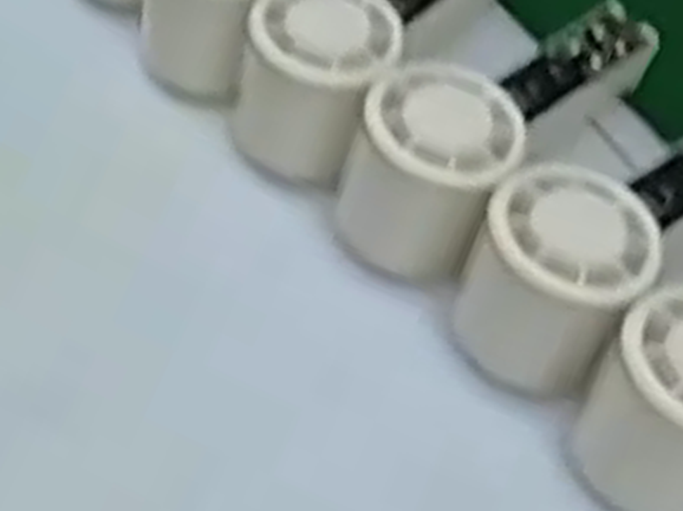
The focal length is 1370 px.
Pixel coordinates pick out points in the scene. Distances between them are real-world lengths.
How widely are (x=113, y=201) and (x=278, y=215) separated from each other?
0.207 ft

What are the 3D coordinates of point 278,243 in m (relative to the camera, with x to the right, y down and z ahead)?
(-0.024, -0.005, 0.514)

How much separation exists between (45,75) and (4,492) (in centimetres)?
18.8

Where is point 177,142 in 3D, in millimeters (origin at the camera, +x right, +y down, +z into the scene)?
(-65, -45, 539)

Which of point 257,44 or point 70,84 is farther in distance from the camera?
point 70,84

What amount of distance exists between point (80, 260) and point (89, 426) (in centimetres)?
6.9

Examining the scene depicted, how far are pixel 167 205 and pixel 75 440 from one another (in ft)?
0.342

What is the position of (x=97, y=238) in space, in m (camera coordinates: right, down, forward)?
(-0.091, -0.006, 0.508)

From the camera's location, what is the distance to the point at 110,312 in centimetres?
49.1

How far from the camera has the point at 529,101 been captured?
1.689 ft

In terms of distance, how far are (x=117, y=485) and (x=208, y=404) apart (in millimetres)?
43

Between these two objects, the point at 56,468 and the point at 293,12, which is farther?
the point at 293,12

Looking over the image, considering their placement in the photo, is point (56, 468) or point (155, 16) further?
point (155, 16)

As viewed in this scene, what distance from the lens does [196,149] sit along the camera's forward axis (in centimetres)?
53.7

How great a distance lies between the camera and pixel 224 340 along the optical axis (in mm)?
489

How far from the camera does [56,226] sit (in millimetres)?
510

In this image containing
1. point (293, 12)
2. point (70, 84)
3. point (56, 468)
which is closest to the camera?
point (56, 468)

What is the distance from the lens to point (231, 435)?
0.464 metres

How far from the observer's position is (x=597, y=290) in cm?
43.8

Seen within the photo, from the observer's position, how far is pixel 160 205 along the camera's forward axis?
20.44 inches

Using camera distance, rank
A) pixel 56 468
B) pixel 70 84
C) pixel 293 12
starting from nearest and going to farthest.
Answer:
1. pixel 56 468
2. pixel 293 12
3. pixel 70 84

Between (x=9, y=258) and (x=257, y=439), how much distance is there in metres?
0.119

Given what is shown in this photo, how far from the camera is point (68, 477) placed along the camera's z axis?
45.1 cm
